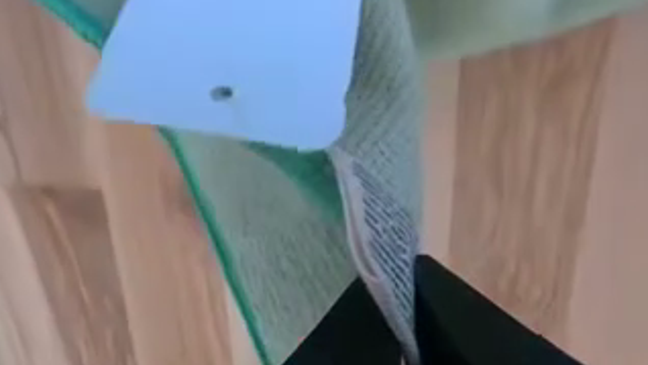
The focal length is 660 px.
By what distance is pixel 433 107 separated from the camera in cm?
21.8

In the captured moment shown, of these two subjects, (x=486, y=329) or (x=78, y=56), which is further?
(x=78, y=56)

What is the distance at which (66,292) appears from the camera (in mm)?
276

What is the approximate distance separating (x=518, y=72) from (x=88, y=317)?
0.199 meters

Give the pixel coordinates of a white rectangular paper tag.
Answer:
(229,27)

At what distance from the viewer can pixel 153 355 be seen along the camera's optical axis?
0.938 ft

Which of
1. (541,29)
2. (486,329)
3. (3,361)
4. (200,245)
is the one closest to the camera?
(486,329)

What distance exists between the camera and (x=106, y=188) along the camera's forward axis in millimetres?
250

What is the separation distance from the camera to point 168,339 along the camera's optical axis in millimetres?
281

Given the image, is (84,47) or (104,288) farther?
(104,288)

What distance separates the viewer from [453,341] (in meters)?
0.075

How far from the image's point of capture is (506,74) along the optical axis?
0.210 m

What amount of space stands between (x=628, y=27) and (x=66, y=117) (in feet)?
0.629

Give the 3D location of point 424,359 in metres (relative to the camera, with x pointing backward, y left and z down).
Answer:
(-0.087, -0.013, 0.023)

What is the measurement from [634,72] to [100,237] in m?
0.202

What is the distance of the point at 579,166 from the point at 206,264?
0.468 ft

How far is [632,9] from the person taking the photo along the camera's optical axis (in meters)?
0.196

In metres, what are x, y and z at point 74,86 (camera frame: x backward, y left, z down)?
(-0.233, 0.088, -0.034)
